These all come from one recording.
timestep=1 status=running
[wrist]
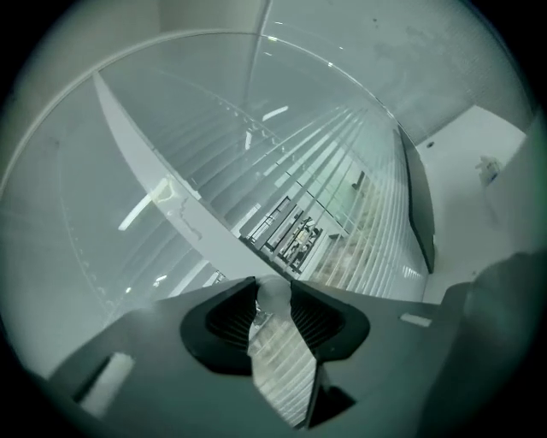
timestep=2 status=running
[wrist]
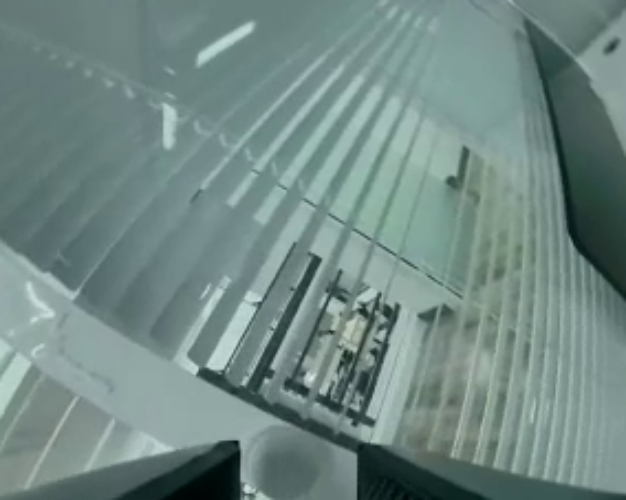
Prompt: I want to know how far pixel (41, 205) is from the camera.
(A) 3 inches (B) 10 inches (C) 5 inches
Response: (C)

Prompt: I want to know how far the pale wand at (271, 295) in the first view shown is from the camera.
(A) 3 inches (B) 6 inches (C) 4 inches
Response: (C)

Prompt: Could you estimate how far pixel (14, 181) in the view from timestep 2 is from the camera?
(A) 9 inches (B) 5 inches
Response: (B)

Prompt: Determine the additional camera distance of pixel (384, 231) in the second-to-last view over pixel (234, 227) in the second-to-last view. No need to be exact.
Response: 3 inches

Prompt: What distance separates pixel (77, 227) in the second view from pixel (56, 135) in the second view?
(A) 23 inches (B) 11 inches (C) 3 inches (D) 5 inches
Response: (C)

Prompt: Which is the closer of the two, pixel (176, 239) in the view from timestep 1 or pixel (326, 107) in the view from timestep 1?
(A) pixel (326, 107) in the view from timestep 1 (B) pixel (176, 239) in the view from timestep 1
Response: (B)

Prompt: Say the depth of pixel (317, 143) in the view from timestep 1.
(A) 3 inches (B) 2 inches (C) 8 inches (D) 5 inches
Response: (C)

